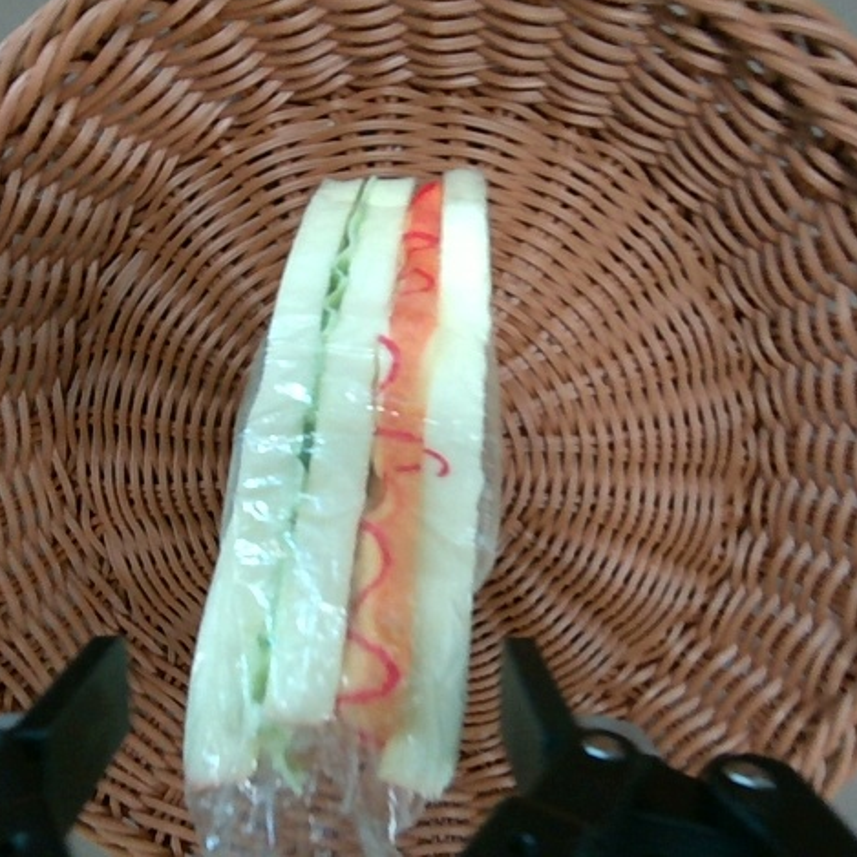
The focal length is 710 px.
Query: Which way and how far, on each of its three axes, should the hand travel to reach the sandwich at <349, 529>? I need it in centimeters.
Result: 0.8 to the right, then 3.7 up, then 2.2 back
